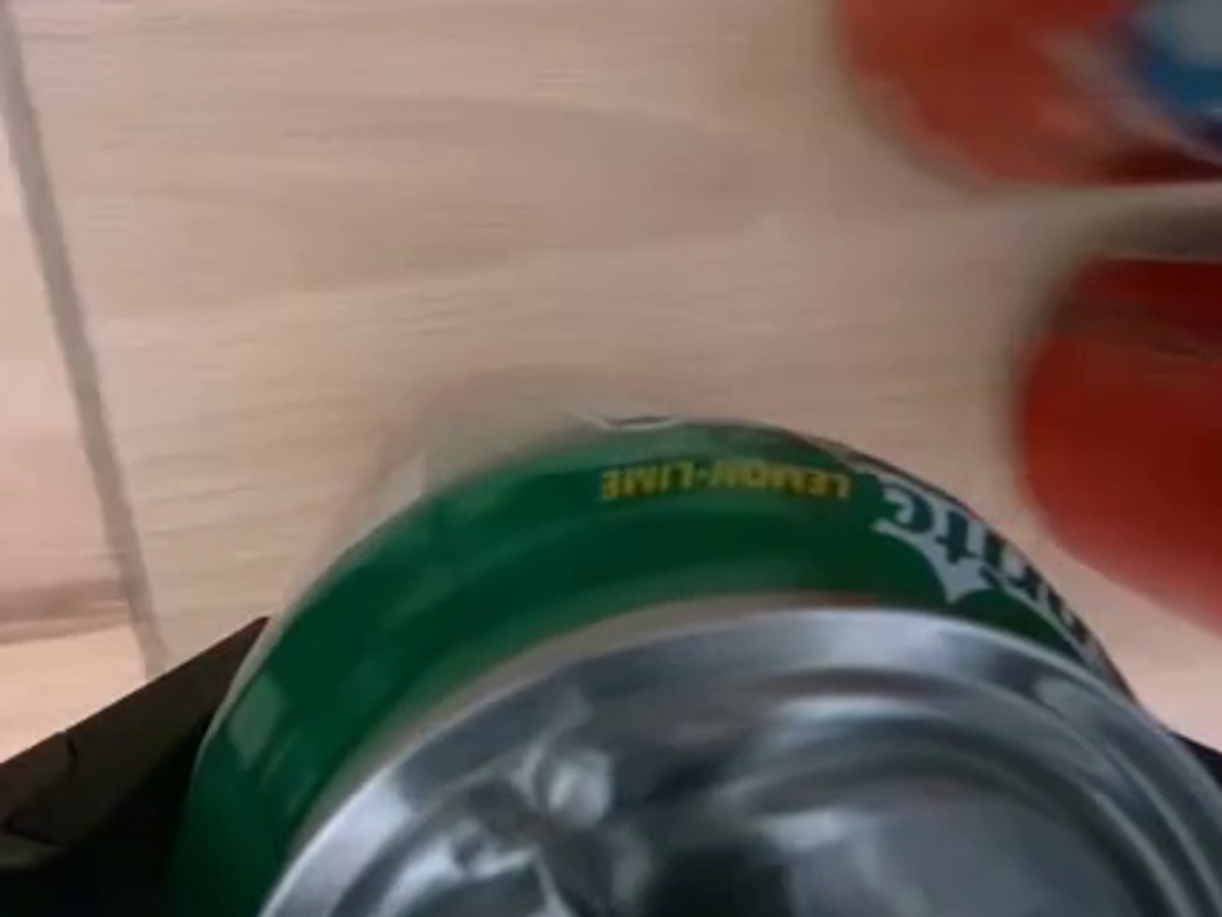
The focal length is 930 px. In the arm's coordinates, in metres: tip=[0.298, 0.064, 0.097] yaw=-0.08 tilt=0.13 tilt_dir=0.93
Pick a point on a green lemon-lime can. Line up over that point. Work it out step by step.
Green lemon-lime can: at (709, 684)
Spot straight below the gripper: (594, 647)
Offset right in the image ~ -0.003 m
Offset up in the image ~ 0.020 m (measured parallel to the ground, though from here the point appears below the landing spot)
Image right, in the arm's axes = (cos(yaw), sin(yaw)) = (cos(-0.08), sin(-0.08)) = (0.997, -0.080)
Image up, in the arm's axes = (-sin(yaw), cos(yaw)) = (0.080, 0.997)
Move = offset right * image right + offset up * image up = -0.003 * (0.997, -0.080) + 0.020 * (0.080, 0.997) = (-0.001, 0.020) m
New position = tip + move = (0.298, 0.064) + (-0.001, 0.020) = (0.297, 0.084) m
Distance to move = sqrt((-0.001)**2 + 0.020**2) = 0.02002 m
Lined up already (within 0.02 m)? 0.02002 >= 0.02, so no
